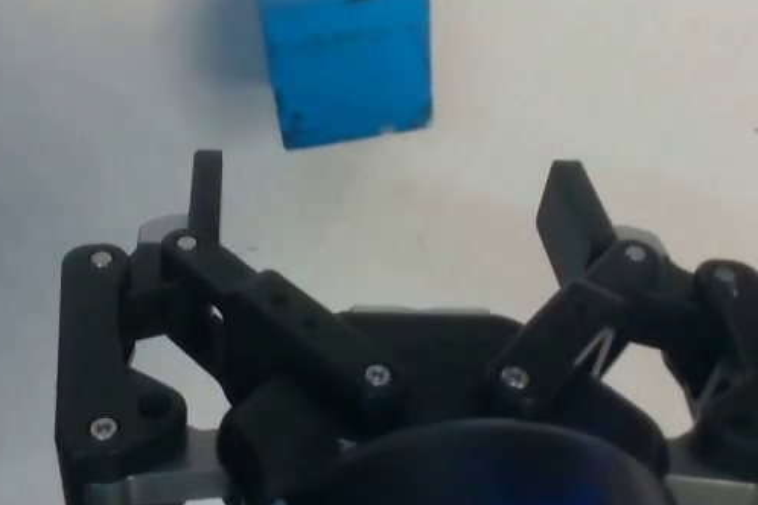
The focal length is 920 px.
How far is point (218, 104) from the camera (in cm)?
34.7
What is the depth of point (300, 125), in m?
0.30
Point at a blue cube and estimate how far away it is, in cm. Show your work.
Position in the image: (343, 35)
Endpoints: (265, 49), (429, 22)
Size in the image = sqrt((429 - 265)**2 + (49 - 22)**2) = 166 px
Real size ~ 5.0 cm
Distance = focal length * real size / size in the image = 920 * 5.0 / 166 = 27.7 cm
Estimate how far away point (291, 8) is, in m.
0.27
